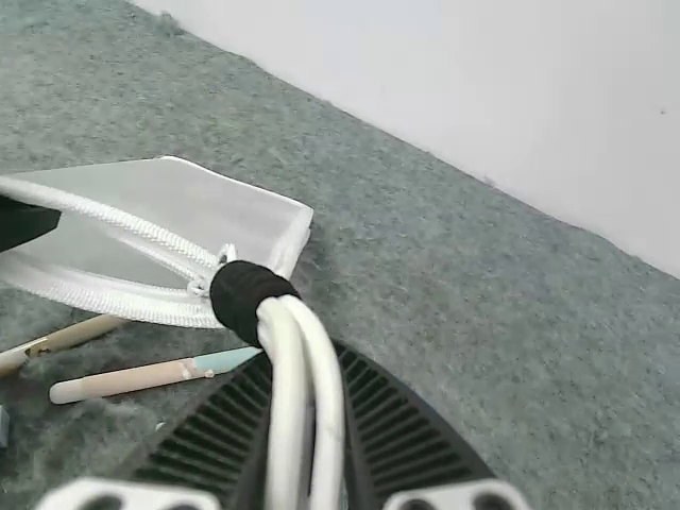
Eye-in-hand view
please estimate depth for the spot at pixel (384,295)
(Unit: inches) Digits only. 15.0
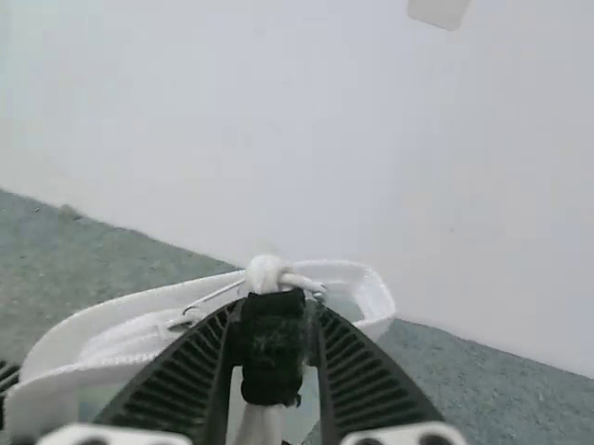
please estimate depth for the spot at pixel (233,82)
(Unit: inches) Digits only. 19.2
